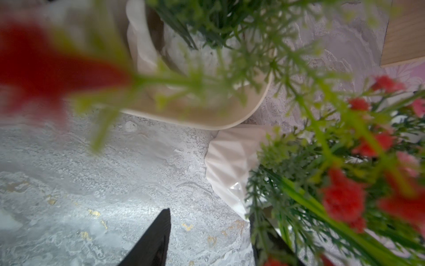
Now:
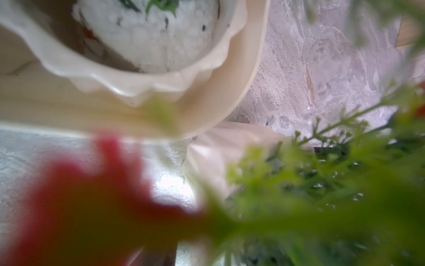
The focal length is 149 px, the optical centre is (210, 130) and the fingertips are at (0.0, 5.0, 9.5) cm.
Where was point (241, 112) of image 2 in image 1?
[251, 117]
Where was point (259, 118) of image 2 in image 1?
[265, 122]
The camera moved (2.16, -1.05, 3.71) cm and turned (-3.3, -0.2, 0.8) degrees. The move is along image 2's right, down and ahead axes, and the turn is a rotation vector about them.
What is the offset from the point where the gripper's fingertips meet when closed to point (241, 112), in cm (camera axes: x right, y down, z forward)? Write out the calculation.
Match in image 1: (251, 117)
Lens distortion: small, but non-square pixels can throw off triangulation
Estimated depth ~ 16.6 cm
Right of the camera = (x - centre x) * depth / focal length = (241 - 210) * 16.6 / 149 = 3.5 cm
Down from the camera = (y - centre y) * depth / focal length = (112 - 130) * 16.6 / 149 = -2.0 cm
From the fingertips = (right, down, depth) - fingertips = (3.5, -2.0, 16.6) - (0.0, 5.0, 9.5) = (3.5, -7.0, 7.1) cm
Would closing now pinch that exact spot? no
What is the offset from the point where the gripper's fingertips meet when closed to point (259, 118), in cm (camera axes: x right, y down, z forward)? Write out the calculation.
Match in image 1: (265, 122)
Lens distortion: small
With the camera's turn undone = (265, 122) rotated by (3.3, 0.2, -0.8) degrees = (266, 113)
Parallax in x = 266 - 259 = 7 px, too small to triangulate
Estimated depth ~ 17.8 cm
Right of the camera = (x - centre x) * depth / focal length = (259 - 210) * 17.8 / 149 = 5.9 cm
Down from the camera = (y - centre y) * depth / focal length = (118 - 130) * 17.8 / 149 = -1.4 cm
From the fingertips = (right, down, depth) - fingertips = (5.9, -1.4, 17.8) - (0.0, 5.0, 9.5) = (5.9, -6.4, 8.3) cm
Would closing now pinch that exact spot? no
